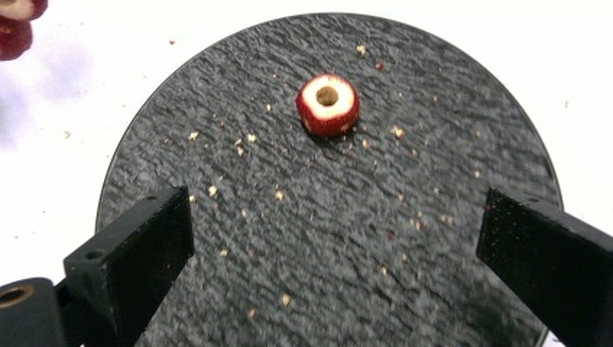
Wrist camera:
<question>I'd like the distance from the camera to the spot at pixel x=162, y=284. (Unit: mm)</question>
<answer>About 76 millimeters from the camera.</answer>
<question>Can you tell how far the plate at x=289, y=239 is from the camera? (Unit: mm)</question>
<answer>Approximately 150 millimeters.</answer>
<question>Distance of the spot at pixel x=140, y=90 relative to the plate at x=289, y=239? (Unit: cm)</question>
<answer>roughly 14.5 centimeters</answer>
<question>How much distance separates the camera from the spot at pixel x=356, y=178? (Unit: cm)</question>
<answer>I'd estimate 15.6 centimeters.</answer>
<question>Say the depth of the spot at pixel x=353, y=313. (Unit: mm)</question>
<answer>Approximately 133 millimeters.</answer>
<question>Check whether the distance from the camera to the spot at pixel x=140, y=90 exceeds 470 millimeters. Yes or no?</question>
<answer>no</answer>
